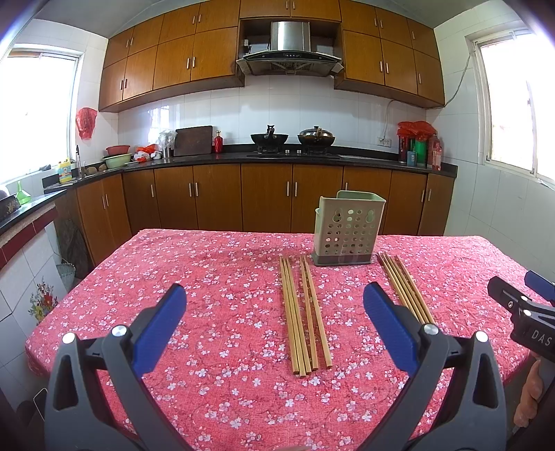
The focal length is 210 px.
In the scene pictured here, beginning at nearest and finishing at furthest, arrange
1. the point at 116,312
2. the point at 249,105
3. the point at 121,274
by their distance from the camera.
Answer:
the point at 116,312 → the point at 121,274 → the point at 249,105

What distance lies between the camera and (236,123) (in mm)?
1890

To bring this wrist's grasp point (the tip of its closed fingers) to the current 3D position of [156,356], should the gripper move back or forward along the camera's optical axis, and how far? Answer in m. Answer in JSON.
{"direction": "back", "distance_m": 0.062}

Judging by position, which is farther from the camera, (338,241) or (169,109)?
(169,109)

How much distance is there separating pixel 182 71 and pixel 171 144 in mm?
772

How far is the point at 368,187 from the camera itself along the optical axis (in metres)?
1.52

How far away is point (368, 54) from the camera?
126.3cm

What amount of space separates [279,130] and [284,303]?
1898 mm

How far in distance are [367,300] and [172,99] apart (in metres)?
2.49

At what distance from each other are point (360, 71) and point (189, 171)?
164.1cm

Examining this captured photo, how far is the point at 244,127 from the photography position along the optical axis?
1905 mm

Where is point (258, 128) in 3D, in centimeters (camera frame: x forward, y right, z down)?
(190.5, -17.4, -94.7)

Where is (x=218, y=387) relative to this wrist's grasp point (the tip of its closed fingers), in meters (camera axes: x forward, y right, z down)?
(0.045, -0.063, 0.139)

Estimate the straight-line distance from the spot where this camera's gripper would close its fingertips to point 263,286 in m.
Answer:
0.23

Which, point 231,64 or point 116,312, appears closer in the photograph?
point 116,312

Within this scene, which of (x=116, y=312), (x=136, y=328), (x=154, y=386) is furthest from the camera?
(x=116, y=312)

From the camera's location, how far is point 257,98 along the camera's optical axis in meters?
1.79

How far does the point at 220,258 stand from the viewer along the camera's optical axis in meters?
0.43

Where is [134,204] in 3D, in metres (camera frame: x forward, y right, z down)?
(1.621, -1.293, -0.203)

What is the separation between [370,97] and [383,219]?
1265 millimetres

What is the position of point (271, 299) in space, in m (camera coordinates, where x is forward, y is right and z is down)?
(0.326, -0.008, 0.116)

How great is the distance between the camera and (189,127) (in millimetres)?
1910

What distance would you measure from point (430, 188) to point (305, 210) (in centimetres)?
113.7

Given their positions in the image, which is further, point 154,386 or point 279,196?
point 279,196

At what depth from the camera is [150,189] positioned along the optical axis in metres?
1.57

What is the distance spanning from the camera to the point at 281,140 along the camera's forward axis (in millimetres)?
1614

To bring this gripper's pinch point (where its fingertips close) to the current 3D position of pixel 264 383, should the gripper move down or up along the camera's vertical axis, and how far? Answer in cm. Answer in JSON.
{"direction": "down", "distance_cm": 13.6}
